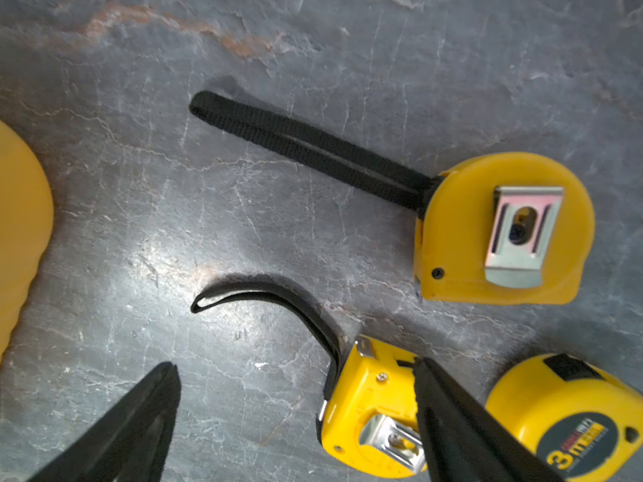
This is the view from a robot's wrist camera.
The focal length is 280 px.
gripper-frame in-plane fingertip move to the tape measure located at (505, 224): 7.4 cm to the right, then 4.5 cm up.
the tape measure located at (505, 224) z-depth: 9.9 cm.
